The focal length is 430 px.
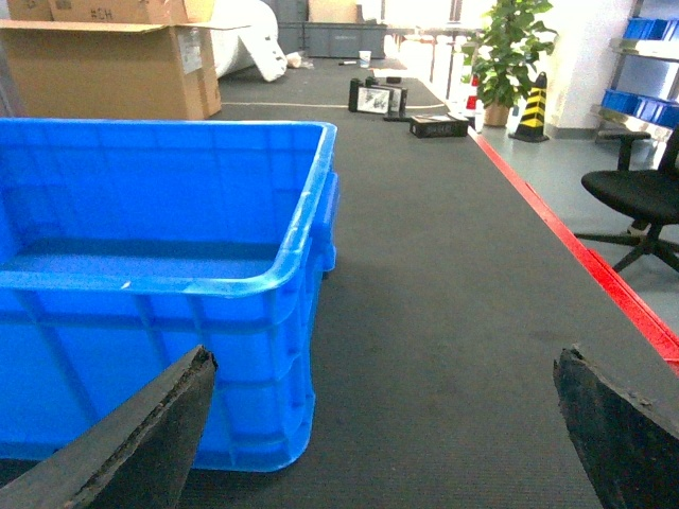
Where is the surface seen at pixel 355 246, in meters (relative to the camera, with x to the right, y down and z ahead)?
(0.011, -0.023, 0.593)

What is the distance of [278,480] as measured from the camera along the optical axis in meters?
0.302

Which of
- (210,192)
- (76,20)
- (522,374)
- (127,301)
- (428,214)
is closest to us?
(127,301)

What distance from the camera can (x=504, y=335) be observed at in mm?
438

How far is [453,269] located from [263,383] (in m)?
0.349

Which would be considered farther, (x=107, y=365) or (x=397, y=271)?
(x=397, y=271)

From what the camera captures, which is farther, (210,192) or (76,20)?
(76,20)

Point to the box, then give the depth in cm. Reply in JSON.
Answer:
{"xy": [257, 371], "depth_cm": 25.2}

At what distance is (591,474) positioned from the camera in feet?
0.304

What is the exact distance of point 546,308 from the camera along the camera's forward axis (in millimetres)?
480

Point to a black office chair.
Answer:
[637,202]

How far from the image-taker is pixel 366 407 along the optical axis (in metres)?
0.357

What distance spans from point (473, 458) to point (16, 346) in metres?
0.314

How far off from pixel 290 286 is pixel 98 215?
0.429 metres

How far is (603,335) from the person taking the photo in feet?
1.452

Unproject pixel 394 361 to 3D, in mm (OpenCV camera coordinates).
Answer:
(44, 93, 403)

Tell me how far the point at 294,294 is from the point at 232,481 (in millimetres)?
155

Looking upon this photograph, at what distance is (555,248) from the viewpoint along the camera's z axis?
59.9 cm

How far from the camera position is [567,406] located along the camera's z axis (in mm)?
97
